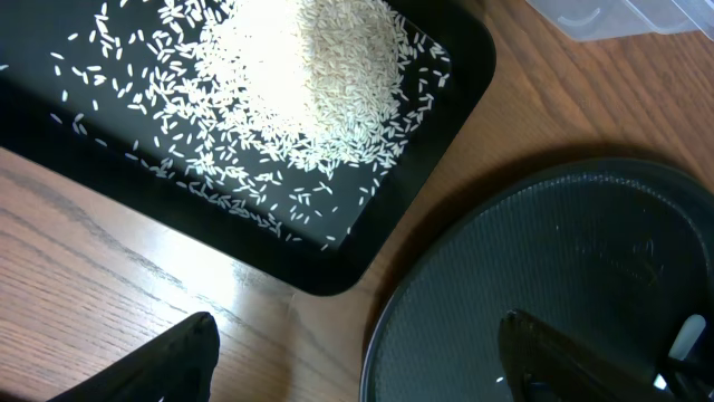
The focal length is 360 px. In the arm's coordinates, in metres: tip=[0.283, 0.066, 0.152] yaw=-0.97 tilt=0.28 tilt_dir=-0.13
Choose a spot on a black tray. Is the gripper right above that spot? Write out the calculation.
Black tray: at (38, 22)
Spot straight below the gripper: (313, 193)
Gap right in the picture ≈ -0.148 m
Gap up in the picture ≈ 0.100 m
Picture right, in the arm's axes = (cos(yaw), sin(yaw)) = (cos(-0.97), sin(-0.97)) = (0.565, -0.825)
Picture up, in the arm's axes = (-sin(yaw), cos(yaw)) = (0.825, 0.565)
Move = gap right × picture right + gap up × picture up = -0.148 × (0.565, -0.825) + 0.100 × (0.825, 0.565) = (-0.001, 0.179) m
New position = tip + move = (0.283, 0.066) + (-0.001, 0.179) = (0.282, 0.245) m
Distance to move = √((-0.001)² + 0.179²) = 0.179 m
Lined up (within 0.02 m)? 0.179 ≥ 0.02, so no
